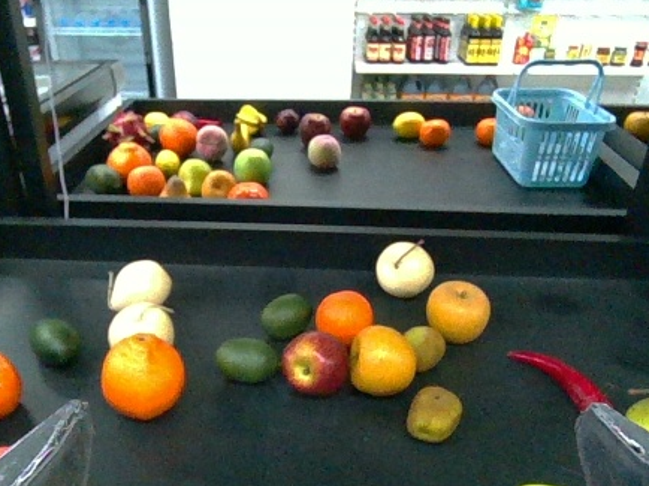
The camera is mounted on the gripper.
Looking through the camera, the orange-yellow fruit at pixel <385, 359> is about 71.1 centimeters away.
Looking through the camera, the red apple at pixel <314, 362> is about 70.2 centimeters away.
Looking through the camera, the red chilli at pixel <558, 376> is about 76.1 centimeters away.
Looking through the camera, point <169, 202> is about 112.0 centimeters away.
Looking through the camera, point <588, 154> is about 144.8 centimeters away.
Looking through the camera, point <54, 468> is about 8.0 centimeters away.
